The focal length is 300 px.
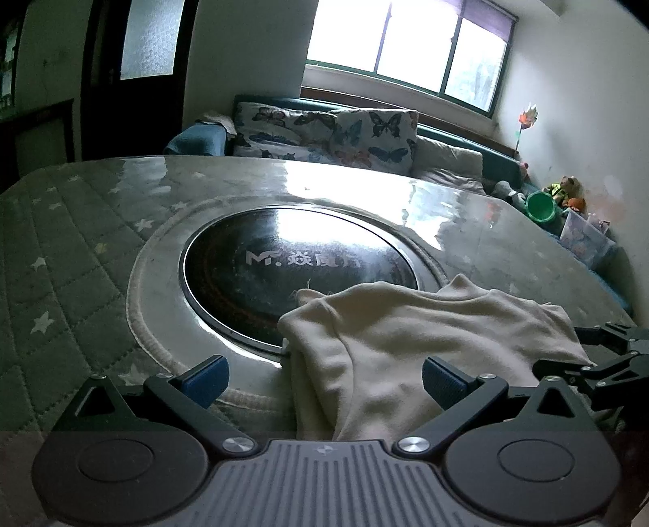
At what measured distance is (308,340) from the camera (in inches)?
7.06

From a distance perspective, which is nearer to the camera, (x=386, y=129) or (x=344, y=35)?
(x=386, y=129)

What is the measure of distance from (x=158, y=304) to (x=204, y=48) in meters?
2.04

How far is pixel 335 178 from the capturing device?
0.52 meters

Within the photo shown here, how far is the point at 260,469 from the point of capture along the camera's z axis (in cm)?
5.2

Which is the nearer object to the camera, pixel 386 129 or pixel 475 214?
pixel 475 214

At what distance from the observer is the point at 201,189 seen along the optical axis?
383 mm

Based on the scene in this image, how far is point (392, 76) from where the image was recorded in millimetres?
2272

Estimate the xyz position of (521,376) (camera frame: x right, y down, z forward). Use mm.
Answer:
(142, 67, 180)

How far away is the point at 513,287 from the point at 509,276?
0.03 metres

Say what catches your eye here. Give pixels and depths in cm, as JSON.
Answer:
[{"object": "black round hotplate", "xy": [292, 267], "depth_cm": 28.3}, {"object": "cream fleece garment", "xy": [425, 349], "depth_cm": 19.2}]

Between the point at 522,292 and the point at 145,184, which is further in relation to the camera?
the point at 145,184

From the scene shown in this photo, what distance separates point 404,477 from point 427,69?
3172mm

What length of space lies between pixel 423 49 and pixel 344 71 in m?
0.85

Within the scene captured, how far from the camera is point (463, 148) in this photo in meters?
1.89

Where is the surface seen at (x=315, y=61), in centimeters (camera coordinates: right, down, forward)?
(-9.8, -193.4, 209.9)

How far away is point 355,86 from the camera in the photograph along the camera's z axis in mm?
2198

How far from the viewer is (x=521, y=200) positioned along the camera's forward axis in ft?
6.14
